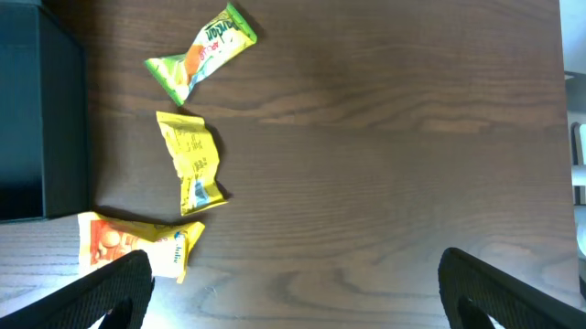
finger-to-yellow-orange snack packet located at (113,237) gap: 10.3 inches
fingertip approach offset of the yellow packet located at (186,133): 8.8 inches
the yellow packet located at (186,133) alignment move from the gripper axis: left: 4.4 inches / down: 1.2 inches
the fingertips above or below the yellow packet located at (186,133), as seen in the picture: below
